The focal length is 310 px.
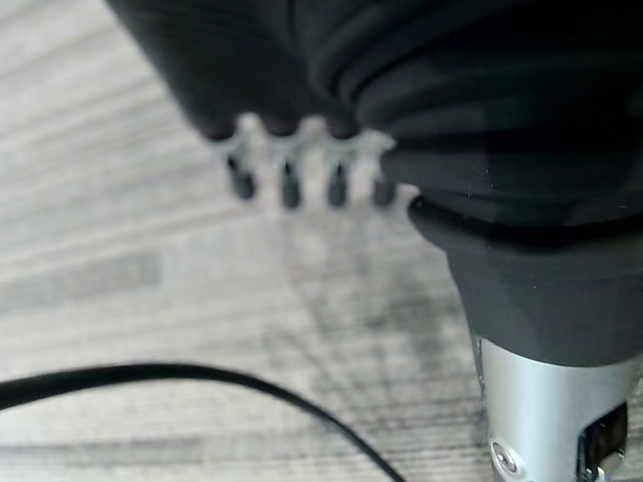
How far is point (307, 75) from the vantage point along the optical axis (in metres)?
0.085

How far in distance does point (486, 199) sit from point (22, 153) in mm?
503

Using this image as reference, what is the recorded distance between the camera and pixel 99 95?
14.47 inches

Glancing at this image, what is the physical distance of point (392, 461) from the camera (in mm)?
224

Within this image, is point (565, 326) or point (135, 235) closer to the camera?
point (565, 326)

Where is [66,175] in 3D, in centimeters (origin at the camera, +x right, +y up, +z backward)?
(-28.0, 7.1, -35.8)

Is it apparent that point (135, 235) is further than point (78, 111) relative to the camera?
No

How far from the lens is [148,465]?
10.45 inches

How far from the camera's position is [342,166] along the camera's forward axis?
0.158 metres

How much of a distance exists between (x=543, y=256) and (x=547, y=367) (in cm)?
3.9

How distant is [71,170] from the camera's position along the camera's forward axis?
1.174 ft

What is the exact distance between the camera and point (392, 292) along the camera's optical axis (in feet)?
0.824

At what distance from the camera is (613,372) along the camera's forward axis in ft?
0.255

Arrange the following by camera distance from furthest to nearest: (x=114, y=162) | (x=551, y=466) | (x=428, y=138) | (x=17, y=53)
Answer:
(x=17, y=53), (x=114, y=162), (x=551, y=466), (x=428, y=138)

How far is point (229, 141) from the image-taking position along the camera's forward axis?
0.429ft

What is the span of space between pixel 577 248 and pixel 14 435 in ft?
1.563

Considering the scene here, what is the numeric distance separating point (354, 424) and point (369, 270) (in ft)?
0.396

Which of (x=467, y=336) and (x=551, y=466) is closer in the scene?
(x=551, y=466)

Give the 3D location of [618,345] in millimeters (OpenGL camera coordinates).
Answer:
(72, -26, -74)

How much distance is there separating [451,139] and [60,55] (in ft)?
1.667

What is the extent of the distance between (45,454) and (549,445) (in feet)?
1.368

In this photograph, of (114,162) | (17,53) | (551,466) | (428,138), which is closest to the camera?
(428,138)

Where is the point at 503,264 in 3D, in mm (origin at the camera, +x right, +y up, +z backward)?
(40, -5, -69)
